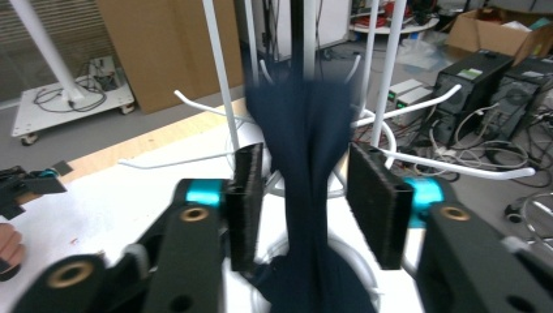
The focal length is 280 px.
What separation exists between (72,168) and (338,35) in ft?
7.755

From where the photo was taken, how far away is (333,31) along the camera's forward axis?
2368mm

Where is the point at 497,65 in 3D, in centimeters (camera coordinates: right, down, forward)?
(100.1, -41.1, 126.9)

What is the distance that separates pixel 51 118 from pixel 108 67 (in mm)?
527

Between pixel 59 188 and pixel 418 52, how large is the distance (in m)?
2.537

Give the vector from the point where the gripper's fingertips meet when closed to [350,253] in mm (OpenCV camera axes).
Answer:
(77, 105, 216)

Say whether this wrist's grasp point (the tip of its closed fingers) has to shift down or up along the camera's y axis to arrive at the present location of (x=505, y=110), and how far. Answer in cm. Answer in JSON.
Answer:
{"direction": "up", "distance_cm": 22.3}

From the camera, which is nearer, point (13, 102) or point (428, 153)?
point (428, 153)

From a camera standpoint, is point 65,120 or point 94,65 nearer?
point 65,120

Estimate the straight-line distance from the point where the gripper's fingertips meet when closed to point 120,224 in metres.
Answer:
0.362

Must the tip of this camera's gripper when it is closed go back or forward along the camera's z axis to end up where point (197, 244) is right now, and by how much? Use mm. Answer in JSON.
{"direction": "back", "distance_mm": 52}

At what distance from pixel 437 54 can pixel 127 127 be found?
2.326 m

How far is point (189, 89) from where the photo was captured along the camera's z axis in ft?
6.505

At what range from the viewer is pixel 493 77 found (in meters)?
1.246

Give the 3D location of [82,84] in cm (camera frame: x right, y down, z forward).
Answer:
(-140.7, -52.8, 204.2)

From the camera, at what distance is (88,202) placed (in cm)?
42.1

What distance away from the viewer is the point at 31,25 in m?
1.567

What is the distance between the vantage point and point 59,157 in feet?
5.170

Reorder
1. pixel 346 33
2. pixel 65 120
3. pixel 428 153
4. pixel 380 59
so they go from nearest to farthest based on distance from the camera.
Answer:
pixel 428 153 → pixel 65 120 → pixel 380 59 → pixel 346 33

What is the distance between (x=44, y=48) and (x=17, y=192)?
184.4cm

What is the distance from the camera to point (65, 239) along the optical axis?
37.4cm

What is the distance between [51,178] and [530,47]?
2459mm

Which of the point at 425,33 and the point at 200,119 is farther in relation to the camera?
the point at 425,33

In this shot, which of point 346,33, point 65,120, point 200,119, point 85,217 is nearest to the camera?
point 85,217

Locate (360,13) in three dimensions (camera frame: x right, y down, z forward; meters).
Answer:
(0.744, -1.262, 2.482)

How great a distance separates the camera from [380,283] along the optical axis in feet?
0.981

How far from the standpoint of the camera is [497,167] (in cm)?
127.0
